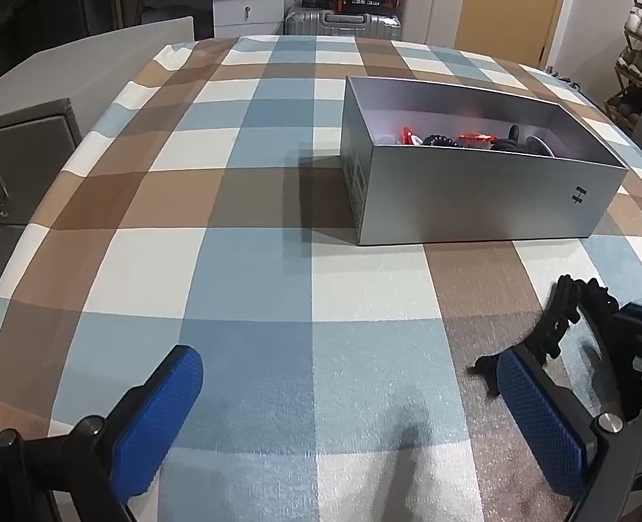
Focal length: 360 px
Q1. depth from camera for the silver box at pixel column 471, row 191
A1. 17.3 centimeters.

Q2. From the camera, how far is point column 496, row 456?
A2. 12.0 centimeters.

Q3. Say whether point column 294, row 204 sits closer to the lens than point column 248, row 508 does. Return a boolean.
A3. False

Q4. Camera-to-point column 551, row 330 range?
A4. 15.1 centimeters.

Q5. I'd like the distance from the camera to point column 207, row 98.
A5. 33.3 centimeters.

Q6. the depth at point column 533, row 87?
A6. 43.8 centimeters.

